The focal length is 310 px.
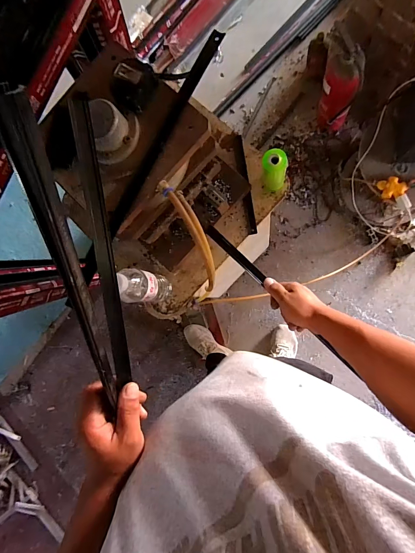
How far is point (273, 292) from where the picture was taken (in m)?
0.594

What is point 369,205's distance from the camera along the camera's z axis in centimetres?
140.3

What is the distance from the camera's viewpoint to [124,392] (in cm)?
39.6

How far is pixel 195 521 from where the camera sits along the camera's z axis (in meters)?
0.257

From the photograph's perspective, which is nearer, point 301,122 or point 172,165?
point 172,165

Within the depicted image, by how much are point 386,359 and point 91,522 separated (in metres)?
0.437

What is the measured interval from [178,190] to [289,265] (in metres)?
1.082

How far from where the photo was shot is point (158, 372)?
157.1cm

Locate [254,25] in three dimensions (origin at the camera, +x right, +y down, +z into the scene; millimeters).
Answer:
(244, -1295, 1608)

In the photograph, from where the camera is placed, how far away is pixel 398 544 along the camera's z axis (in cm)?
16.7

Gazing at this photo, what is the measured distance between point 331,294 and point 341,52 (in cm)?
95.5

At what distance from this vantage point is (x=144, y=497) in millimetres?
322

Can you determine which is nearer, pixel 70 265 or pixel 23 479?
pixel 70 265

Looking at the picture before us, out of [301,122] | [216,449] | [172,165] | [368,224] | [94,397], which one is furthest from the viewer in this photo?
[301,122]

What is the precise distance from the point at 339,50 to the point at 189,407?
133.5 centimetres

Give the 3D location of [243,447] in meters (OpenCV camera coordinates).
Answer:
(0.032, 0.154, 0.281)

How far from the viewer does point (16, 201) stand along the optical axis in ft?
5.782

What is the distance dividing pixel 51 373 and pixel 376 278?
1752 mm

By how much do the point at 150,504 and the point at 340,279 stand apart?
133.8 cm

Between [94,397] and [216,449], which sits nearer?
[216,449]

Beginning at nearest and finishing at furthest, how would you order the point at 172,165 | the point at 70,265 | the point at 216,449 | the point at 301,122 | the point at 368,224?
the point at 70,265 → the point at 216,449 → the point at 172,165 → the point at 368,224 → the point at 301,122

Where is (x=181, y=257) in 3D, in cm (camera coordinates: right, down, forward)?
(-5.7, -4.1, 67.1)

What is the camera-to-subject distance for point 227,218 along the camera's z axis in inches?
27.58
